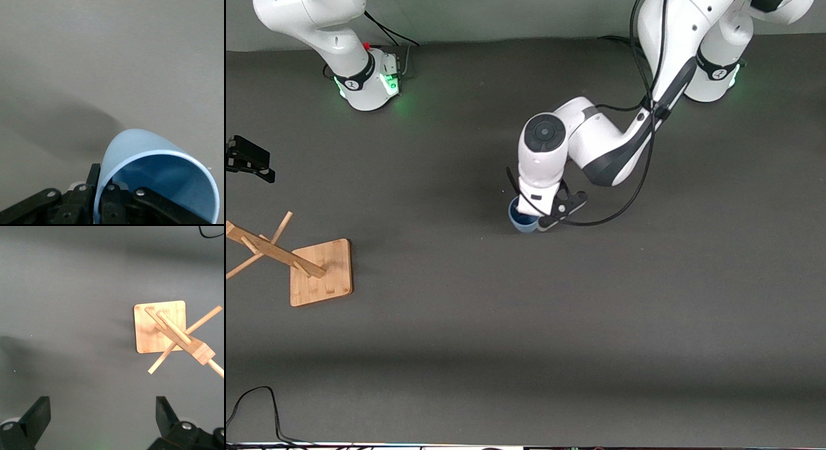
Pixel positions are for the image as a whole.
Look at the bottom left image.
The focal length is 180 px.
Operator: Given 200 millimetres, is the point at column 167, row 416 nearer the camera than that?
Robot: yes
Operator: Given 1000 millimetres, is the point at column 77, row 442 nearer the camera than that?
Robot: yes
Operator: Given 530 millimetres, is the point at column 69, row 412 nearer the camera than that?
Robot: no
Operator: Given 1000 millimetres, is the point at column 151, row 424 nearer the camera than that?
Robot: yes
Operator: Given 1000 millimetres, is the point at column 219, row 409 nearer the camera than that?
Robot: yes
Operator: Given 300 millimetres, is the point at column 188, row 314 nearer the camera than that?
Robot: no
